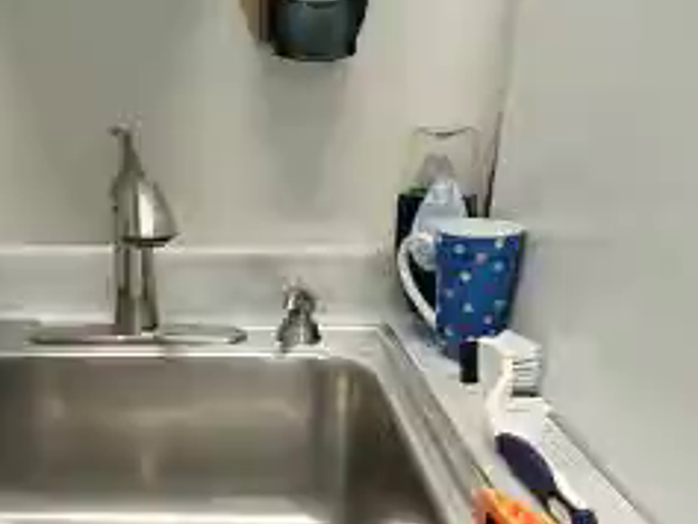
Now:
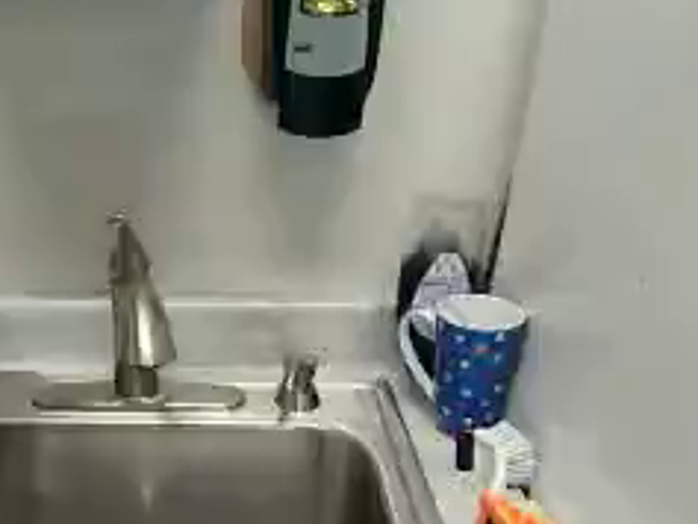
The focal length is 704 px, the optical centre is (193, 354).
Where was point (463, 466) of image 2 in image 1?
[470, 379]
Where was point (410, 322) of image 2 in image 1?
[409, 250]
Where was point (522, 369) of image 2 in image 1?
[523, 280]
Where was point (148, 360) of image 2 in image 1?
[148, 245]
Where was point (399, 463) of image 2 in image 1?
[405, 385]
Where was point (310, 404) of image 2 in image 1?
[312, 338]
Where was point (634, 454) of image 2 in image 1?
[640, 299]
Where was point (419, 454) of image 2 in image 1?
[426, 378]
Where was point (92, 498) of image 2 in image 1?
[90, 438]
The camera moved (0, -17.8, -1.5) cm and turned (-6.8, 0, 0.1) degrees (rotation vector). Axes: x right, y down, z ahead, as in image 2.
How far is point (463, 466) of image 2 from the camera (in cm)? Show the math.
In image 1: (470, 379)
Lens distortion: small
Corrected for the turn = (470, 379) rotated by (6.8, 0, -0.1) degrees = (471, 295)
Parallax in y = 295 - 466 = -171 px
Pixels from centre = 295 - 354 = -59 px
Depth = (focal length × move down - pixels from centre × move ahead) / parallax = (704 × (-17.8) - (-59) × (-1.5)) / (-171) = (-12531.2 - 88.5) / (-171) = -12619.7 / (-171) = 73.8 cm
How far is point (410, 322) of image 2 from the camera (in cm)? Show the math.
In image 1: (409, 250)
Lens distortion: small
Corrected for the turn = (409, 250) rotated by (6.8, 0, -0.1) degrees = (414, 162)
Parallax in y = 162 - 322 = -160 px
Pixels from centre = 162 - 354 = -192 px
Depth = (focal length × move down - pixels from centre × move ahead) / parallax = (704 × (-17.8) - (-192) × (-1.5)) / (-160) = (-12531.2 - 288) / (-160) = -12819.2 / (-160) = 80.1 cm
